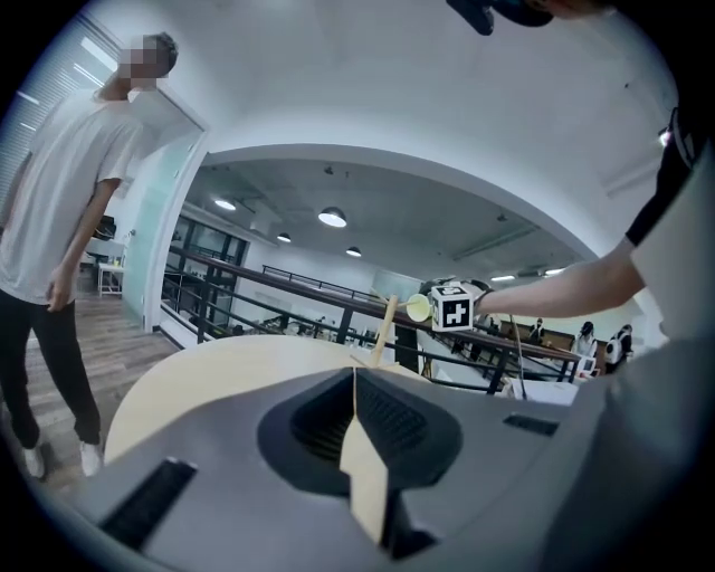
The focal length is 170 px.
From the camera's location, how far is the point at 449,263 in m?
6.06

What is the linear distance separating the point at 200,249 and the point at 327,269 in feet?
15.36

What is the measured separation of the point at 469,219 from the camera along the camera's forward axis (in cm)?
364.4

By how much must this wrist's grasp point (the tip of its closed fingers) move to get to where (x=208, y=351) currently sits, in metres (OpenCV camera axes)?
(-0.485, 0.161, 0.313)

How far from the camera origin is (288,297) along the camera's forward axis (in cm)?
654.6

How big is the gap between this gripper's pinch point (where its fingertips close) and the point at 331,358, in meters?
0.66

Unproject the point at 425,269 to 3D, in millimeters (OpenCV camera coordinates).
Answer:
(2649, -600, 6150)

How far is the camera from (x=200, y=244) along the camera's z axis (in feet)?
14.47

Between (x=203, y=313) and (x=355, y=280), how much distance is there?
543.2 cm

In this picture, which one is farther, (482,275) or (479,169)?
(482,275)

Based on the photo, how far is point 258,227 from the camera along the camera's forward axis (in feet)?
14.22

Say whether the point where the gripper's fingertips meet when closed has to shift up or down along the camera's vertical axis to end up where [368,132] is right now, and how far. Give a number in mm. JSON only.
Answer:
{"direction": "up", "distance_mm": 1299}

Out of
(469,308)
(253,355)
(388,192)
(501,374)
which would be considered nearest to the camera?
(469,308)

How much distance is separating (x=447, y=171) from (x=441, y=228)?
13.230 ft

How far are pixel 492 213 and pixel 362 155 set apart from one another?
370.0 cm

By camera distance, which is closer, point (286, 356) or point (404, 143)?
point (286, 356)

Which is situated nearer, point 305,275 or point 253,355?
point 253,355

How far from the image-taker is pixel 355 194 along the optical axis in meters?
4.00

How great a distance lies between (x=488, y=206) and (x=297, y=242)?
21.050ft

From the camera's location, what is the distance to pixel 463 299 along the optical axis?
27.7 cm

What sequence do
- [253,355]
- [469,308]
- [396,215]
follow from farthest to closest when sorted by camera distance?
[396,215] → [253,355] → [469,308]

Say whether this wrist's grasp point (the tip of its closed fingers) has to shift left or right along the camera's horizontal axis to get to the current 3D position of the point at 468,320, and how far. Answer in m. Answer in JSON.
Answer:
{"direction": "right", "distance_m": 0.203}

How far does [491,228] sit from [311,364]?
5175 mm

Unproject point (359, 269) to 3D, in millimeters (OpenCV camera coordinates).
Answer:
(133, -606, 6455)

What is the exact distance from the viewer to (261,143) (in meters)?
1.18

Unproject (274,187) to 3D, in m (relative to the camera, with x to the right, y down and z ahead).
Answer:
(-2.350, -2.847, 4.192)

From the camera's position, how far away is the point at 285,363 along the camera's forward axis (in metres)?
0.54
